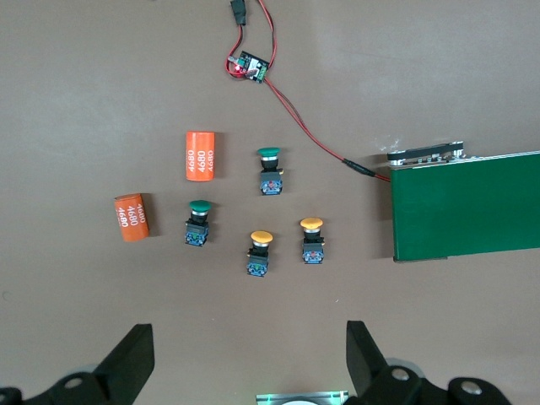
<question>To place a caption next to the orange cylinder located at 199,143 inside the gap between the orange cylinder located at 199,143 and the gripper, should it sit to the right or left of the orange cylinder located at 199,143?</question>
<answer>right</answer>
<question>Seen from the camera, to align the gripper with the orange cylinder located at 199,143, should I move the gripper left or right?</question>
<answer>left</answer>
